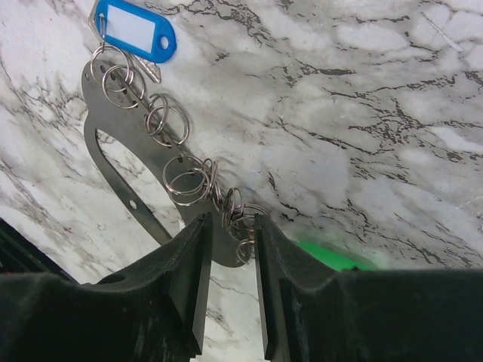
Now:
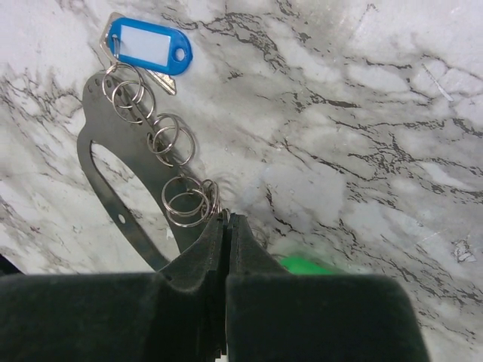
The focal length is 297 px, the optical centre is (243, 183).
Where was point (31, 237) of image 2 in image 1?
[65, 236]
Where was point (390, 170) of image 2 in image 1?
[397, 140]
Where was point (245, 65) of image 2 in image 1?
[230, 44]
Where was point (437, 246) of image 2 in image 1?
[460, 223]
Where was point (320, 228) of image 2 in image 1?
[328, 211]
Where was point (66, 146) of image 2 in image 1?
[80, 148]
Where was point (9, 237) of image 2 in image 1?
[48, 238]
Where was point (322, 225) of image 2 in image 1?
[330, 206]
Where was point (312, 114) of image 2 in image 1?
[305, 87]
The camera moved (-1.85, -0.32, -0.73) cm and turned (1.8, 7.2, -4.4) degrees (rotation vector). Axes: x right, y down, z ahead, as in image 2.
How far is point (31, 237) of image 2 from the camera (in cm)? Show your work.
In image 1: (65, 236)
Lens distortion: small
Without the rotation = (65, 236) rotated by (-1.8, -7.2, 4.4) degrees = (4, 234)
Disparity in x = 4 - 31 = -27 px
Pixels from centre = 4 - 243 = -239 px
Depth = (focal length * move right - pixels from centre * move ahead) / disparity = (297 * (-1.85) - (-239) * (-0.73)) / (-27) = (-549.45 - 174.47) / (-27) = -723.92 / (-27) = 26.8 cm
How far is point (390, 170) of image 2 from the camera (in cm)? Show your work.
In image 1: (397, 140)
Lens distortion: small
Without the rotation = (397, 140) rotated by (-1.8, -7.2, 4.4) degrees = (354, 161)
Disparity in x = 354 - 390 = -36 px
Pixels from centre = 354 - 243 = 111 px
Depth = (focal length * move right - pixels from centre * move ahead) / disparity = (297 * (-1.85) - 111 * (-0.73)) / (-36) = (-549.45 - (-81.03)) / (-36) = -468.42 / (-36) = 13.0 cm
